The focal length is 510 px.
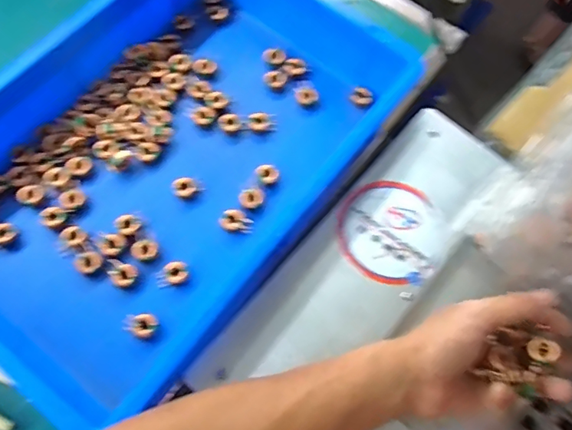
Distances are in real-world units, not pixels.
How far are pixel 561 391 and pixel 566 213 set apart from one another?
139mm

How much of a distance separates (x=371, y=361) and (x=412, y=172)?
0.200 metres

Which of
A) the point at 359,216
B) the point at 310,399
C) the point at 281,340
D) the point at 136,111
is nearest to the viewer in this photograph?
the point at 310,399

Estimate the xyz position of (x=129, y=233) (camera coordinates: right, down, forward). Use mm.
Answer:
(-144, 17, 467)

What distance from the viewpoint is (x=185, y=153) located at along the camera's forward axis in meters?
0.509

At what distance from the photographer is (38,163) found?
483 millimetres

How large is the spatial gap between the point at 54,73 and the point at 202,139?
15.0 centimetres

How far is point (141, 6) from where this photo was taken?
1.692ft

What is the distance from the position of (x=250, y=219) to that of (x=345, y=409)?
0.640 ft

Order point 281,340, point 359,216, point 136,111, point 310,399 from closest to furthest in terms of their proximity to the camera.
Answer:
point 310,399 < point 281,340 < point 359,216 < point 136,111

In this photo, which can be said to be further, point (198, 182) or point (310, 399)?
point (198, 182)

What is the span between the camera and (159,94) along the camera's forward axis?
1.717ft

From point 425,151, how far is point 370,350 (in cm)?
21.8

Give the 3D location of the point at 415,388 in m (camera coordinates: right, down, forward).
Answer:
(0.093, 0.125, 0.364)

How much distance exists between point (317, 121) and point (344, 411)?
0.296 meters

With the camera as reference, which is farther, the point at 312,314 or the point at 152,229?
the point at 152,229

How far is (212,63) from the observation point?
542 mm

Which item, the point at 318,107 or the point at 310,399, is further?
the point at 318,107

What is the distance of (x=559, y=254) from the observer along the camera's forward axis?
0.389 metres

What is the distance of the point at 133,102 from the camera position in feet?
1.696

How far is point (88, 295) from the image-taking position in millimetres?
450

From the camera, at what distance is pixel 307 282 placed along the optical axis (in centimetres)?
43.7

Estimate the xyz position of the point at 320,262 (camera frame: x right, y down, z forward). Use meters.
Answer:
(0.031, 0.041, 0.446)
